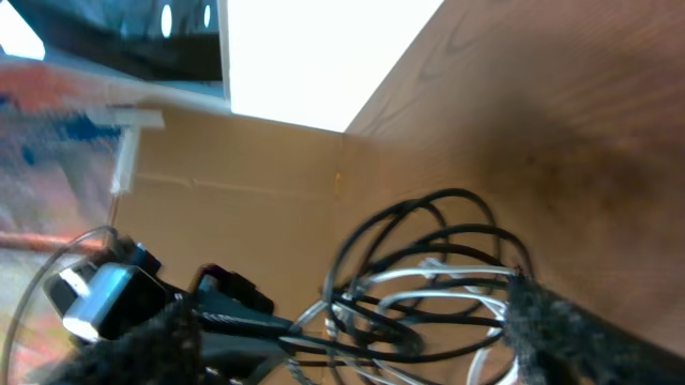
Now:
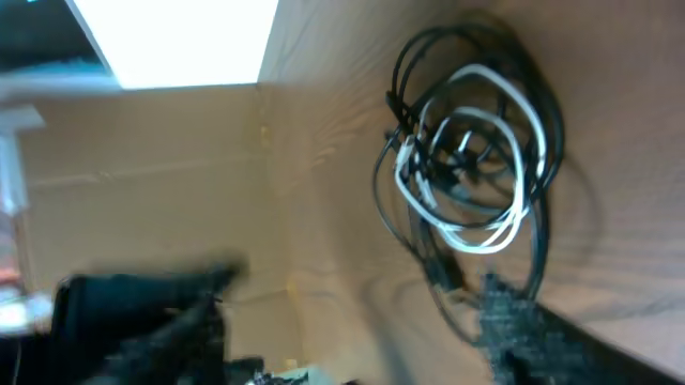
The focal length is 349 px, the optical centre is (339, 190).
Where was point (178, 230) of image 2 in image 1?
[240, 246]
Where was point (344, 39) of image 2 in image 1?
[450, 123]
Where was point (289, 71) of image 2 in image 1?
[383, 133]
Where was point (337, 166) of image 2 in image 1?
[413, 230]
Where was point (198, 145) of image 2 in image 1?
[279, 176]
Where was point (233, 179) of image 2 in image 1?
[301, 213]
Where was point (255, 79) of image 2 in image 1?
[343, 129]
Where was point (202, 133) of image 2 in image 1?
[286, 165]
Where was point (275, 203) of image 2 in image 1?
[332, 245]
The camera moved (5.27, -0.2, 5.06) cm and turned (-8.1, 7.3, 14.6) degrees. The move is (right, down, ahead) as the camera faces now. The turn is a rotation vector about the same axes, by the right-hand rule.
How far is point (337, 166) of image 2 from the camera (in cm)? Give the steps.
Match in image 1: (413, 230)
Lens distortion: small
With the camera's turn undone = (413, 230) rotated by (8.1, -7.3, -14.6) degrees = (369, 167)
Shift in x = 369 − 337 = 32 px
Pixels from centre = 369 − 339 = 30 px
Depth = (focal length × move right − pixels from centre × move ahead) / shift = (349 × 5.27 − 30 × 5.06) / 32 = (1839.23 − 151.8) / 32 = 1687.43 / 32 = 52.7 cm
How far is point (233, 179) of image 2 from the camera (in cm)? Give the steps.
Match in image 1: (301, 213)
Lens distortion: small
With the camera's turn undone = (301, 213) rotated by (8.1, -7.3, -14.6) degrees = (257, 179)
Shift in x = 257 − 233 = 24 px
Pixels from centre = 257 − 339 = -82 px
Depth = (focal length × move right − pixels from centre × move ahead) / shift = (349 × 5.27 − (-82) × 5.06) / 24 = (1839.23 − (-414.92)) / 24 = 2254.15 / 24 = 93.9 cm
